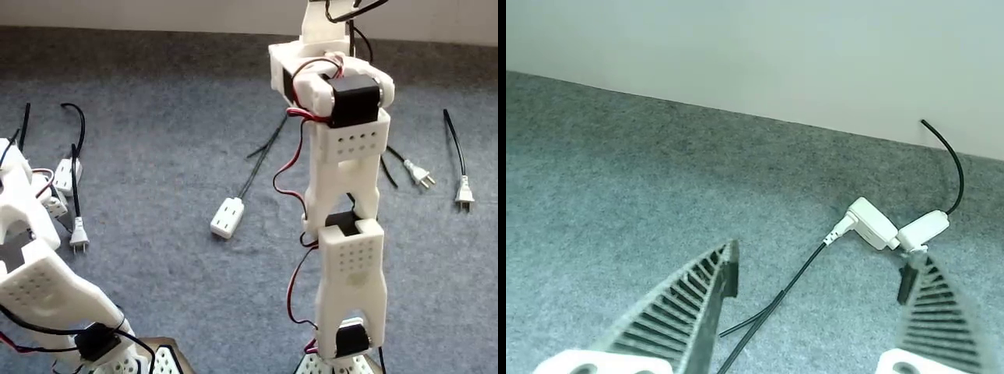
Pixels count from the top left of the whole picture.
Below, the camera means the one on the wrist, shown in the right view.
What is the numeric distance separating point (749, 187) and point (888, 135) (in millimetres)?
173

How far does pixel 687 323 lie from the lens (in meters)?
0.091

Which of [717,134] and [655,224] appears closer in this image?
[655,224]

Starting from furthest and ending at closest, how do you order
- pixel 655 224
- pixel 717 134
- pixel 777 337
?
pixel 717 134, pixel 655 224, pixel 777 337

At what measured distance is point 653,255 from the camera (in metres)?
0.349

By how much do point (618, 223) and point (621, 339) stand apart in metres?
0.307

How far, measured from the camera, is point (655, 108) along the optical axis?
0.438 m

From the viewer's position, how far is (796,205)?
0.375 metres

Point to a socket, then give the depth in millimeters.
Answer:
(872,224), 333 millimeters

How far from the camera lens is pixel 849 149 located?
1.342 feet

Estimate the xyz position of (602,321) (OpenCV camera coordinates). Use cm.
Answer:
(-14.6, 12.1, 31.9)

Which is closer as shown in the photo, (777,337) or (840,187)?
(777,337)

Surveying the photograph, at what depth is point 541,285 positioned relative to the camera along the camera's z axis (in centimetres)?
33.4

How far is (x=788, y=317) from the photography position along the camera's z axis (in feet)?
1.054

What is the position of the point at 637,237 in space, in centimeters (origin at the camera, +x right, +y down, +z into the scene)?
(-12.9, 5.1, 35.9)

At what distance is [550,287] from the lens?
333 millimetres

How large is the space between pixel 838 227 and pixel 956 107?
0.564 ft
